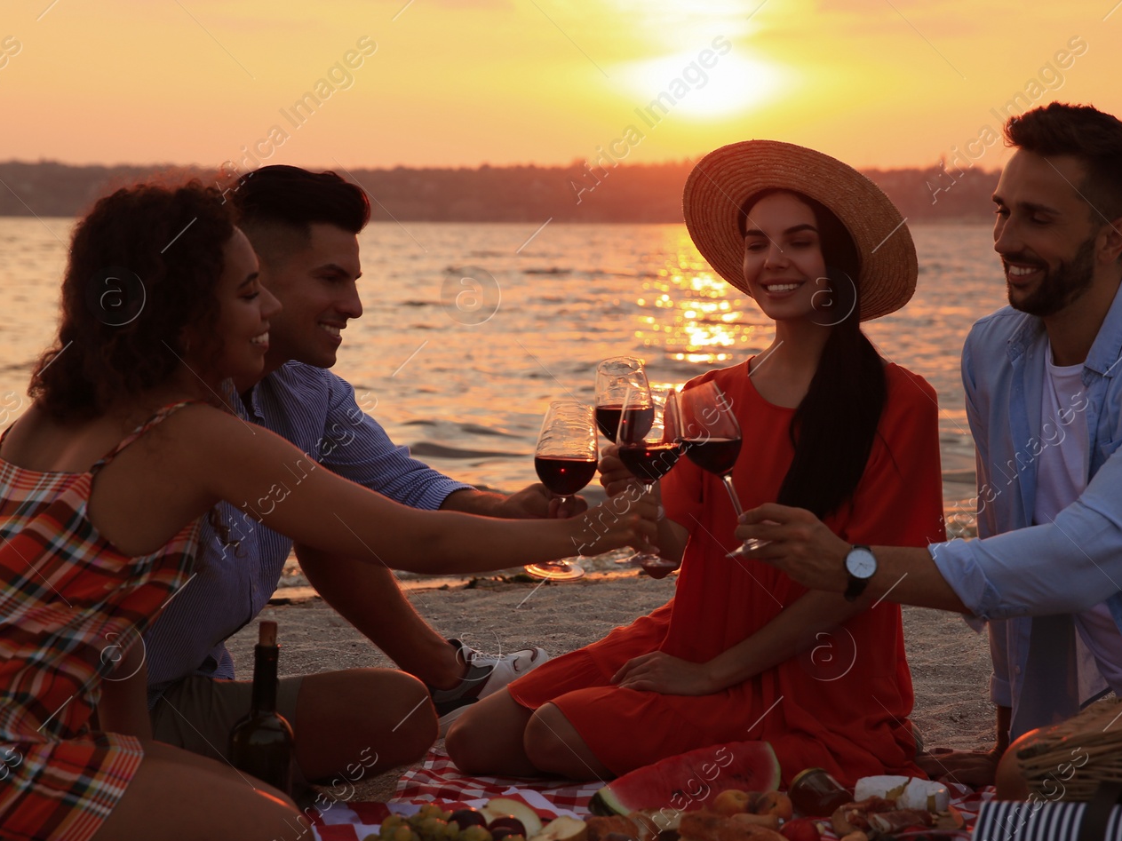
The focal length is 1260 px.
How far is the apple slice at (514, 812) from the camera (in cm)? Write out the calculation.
Edges: (481, 808), (542, 828)
True size: about 18.6 cm
Size in the image = sqrt((542 - 481)^2 + (828 - 808)^2) = 64 px
Distance from the camera = focal length * true size / size in the image = 1260 * 18.6 / 64 = 366.2 cm
